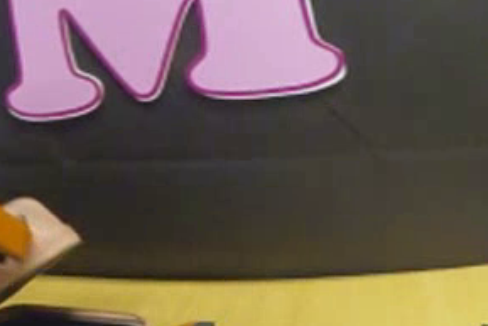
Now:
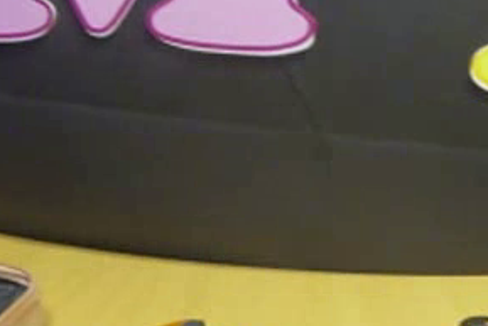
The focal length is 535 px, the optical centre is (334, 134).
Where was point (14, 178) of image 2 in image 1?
[105, 237]
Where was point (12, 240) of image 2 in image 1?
[124, 284]
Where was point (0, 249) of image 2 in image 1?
[115, 294]
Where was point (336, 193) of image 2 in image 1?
[402, 203]
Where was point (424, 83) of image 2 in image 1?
[460, 90]
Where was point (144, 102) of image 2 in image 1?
[206, 152]
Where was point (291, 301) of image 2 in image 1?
[380, 307]
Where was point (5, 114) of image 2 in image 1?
[83, 183]
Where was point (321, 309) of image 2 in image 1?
[408, 311]
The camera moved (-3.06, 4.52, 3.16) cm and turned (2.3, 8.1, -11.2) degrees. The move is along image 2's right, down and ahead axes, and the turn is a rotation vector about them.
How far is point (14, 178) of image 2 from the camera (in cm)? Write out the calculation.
Match in image 1: (105, 237)
Lens distortion: too large to triangulate
Depth by eye ≈ 51.7 cm
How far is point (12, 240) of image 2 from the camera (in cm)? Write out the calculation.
Match in image 1: (124, 284)
Lens distortion: too large to triangulate
Depth by eye ≈ 55.2 cm
